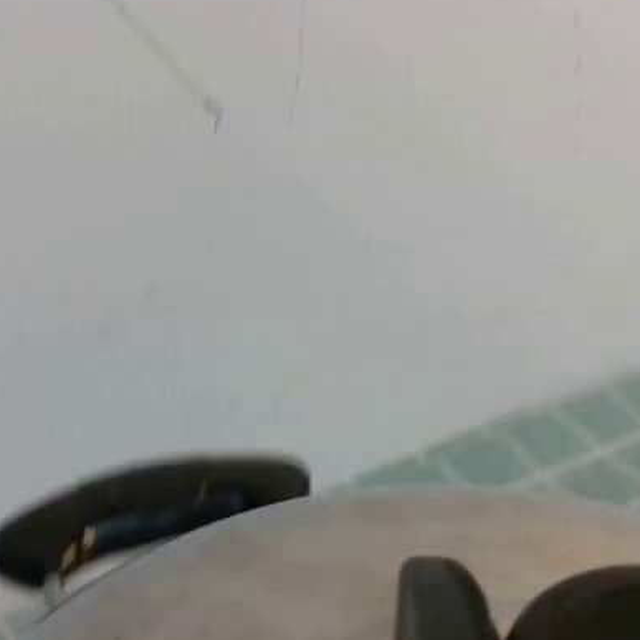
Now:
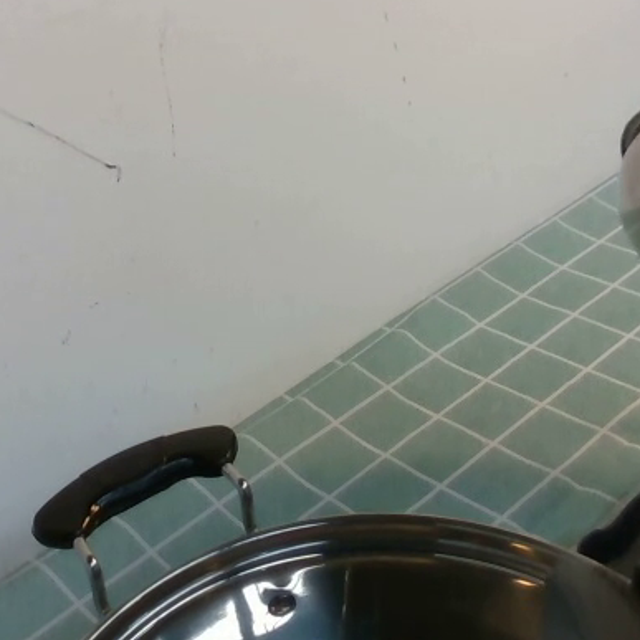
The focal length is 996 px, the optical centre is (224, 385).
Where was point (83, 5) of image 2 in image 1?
out of view
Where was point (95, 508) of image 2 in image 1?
[88, 534]
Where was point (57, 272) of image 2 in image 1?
[108, 245]
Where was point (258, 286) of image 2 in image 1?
[350, 336]
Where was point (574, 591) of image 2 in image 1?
on the gripper
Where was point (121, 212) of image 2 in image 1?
[205, 191]
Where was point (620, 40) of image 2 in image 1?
out of view
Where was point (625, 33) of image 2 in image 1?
out of view
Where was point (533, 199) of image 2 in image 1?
out of view
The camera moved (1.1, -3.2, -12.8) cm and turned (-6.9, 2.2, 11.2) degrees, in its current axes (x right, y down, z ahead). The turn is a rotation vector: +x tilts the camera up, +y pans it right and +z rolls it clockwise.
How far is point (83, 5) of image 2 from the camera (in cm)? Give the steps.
In image 1: out of view, so can't triangulate
Estimated depth: about 45.9 cm
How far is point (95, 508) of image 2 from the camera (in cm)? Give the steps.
In image 1: (88, 534)
Lens distortion: small
Without the rotation = (88, 534) rotated by (6.9, -2.2, -11.2) degrees = (71, 441)
Parallax in y = 441 - 508 = -67 px
Pixels from centre = 441 - 385 = 56 px
Depth = (focal length * move down - pixels from centre * move ahead) / parallax = (996 * (-3.2) - 56 * (-12.8)) / (-67) = (-3187.2 - (-716.8)) / (-67) = -2470.4 / (-67) = 36.9 cm
